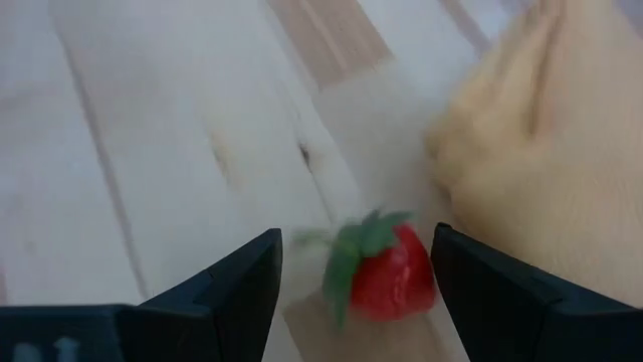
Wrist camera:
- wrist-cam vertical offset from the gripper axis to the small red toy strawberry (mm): down 6
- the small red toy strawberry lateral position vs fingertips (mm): right 7
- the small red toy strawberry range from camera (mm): 102
